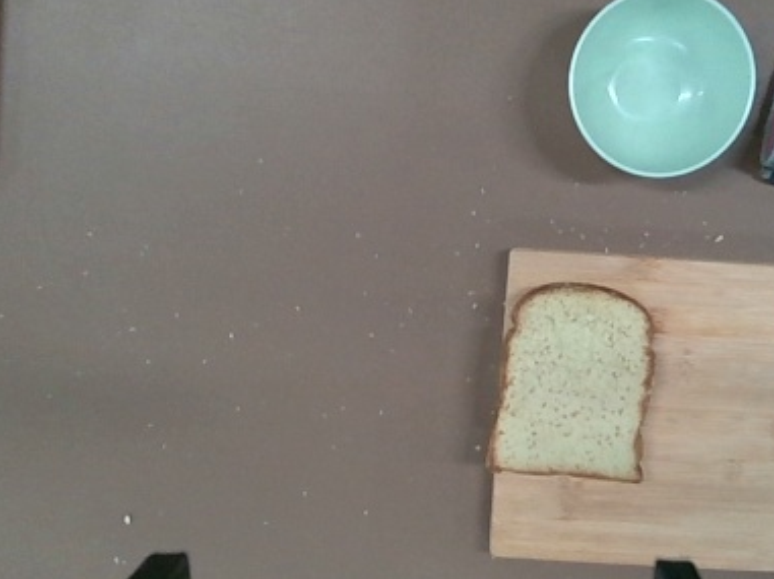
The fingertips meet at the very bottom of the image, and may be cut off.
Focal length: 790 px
**For the green bowl @ (x=663, y=66), give the up-or-down offset from the gripper's boresight in the wrist image.**
16.9 centimeters up

**If we only count the gripper's forward direction, how far is the green bowl @ (x=663, y=66) from the fingertips?**
around 39.0 centimeters

**For alignment with the green bowl @ (x=663, y=66), what lateral step should the arm take?**
13.9 centimeters right

